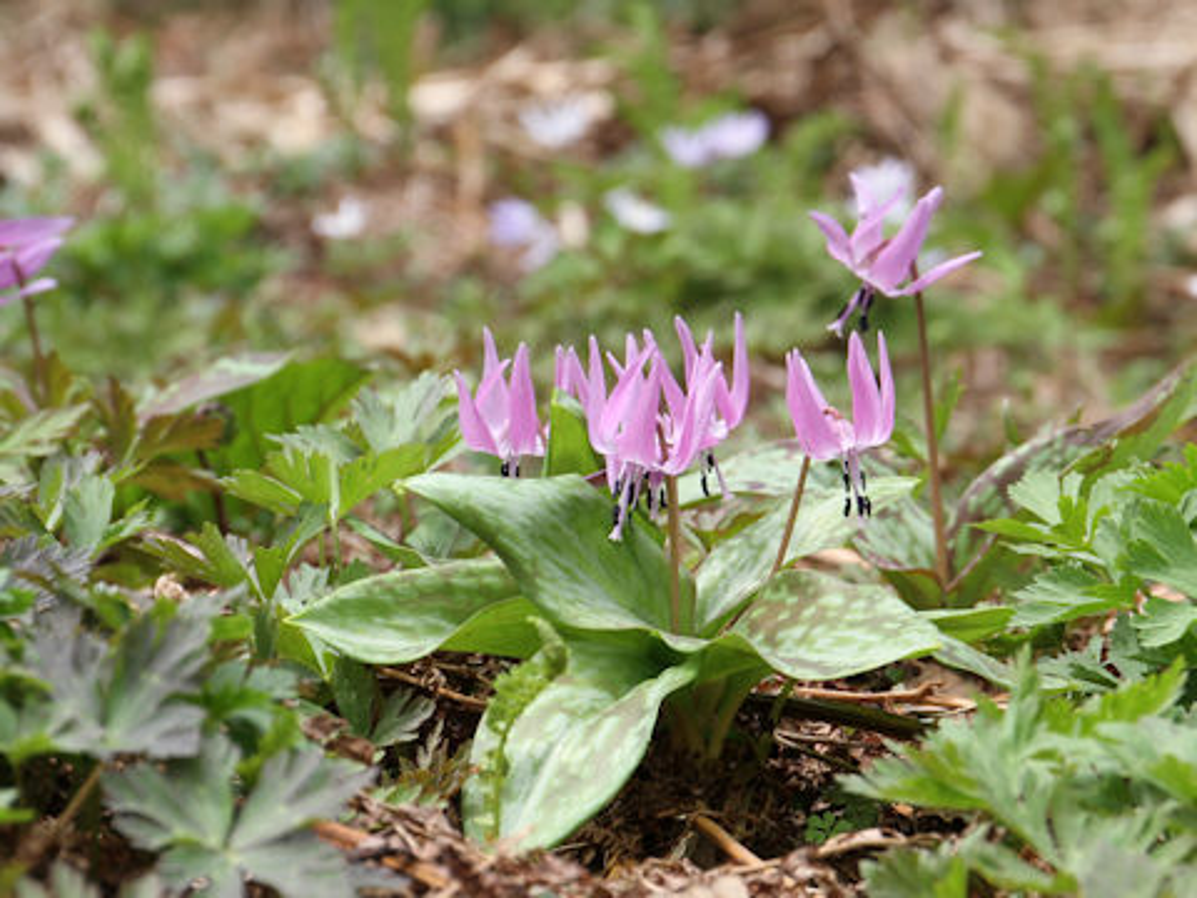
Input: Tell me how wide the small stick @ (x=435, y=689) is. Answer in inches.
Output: 0.1 in
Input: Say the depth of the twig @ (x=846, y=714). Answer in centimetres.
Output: 68.9 cm
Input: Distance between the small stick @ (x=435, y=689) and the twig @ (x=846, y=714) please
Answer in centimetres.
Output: 14.7 cm
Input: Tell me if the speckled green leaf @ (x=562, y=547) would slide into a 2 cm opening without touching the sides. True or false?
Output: false
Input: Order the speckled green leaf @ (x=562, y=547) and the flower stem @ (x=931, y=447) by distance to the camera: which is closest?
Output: the speckled green leaf
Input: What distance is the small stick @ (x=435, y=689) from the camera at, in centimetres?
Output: 69.6 cm
